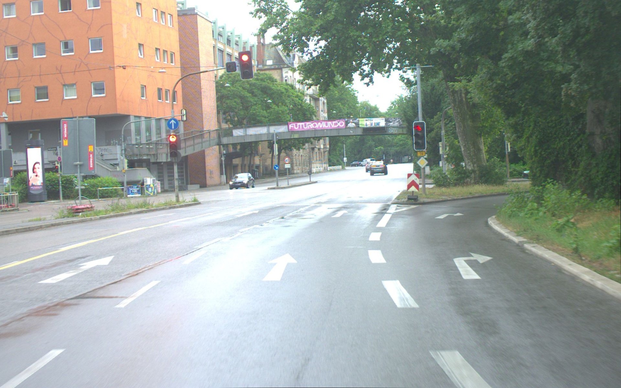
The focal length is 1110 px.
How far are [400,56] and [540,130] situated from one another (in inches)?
849

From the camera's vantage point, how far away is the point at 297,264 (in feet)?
59.9

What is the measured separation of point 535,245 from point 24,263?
950 centimetres

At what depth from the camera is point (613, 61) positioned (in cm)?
2260

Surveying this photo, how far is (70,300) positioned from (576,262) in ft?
25.6

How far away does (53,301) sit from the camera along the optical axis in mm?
13272

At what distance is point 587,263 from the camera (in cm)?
1660

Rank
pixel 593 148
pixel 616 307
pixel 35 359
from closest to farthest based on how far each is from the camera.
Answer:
pixel 35 359 < pixel 616 307 < pixel 593 148

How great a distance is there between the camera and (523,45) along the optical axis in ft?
96.4

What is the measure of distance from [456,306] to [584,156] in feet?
78.2

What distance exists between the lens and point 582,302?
1269 cm

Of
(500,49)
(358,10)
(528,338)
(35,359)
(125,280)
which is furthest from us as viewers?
(358,10)

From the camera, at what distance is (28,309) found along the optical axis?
12.5 metres

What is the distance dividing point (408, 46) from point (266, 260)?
48.8 m

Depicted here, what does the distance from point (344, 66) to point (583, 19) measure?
33824mm

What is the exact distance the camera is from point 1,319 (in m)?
11.8

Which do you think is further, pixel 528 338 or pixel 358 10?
pixel 358 10

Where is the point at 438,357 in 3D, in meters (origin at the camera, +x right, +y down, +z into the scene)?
(1.06, 1.35, 9.02)

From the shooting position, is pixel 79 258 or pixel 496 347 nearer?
pixel 496 347

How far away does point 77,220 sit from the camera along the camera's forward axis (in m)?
35.5

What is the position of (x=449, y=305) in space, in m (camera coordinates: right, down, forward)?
(1.59, 1.30, 12.51)

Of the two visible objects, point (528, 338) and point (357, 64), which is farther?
point (357, 64)

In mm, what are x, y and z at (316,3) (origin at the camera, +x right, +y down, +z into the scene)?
(391, -9497, 56762)
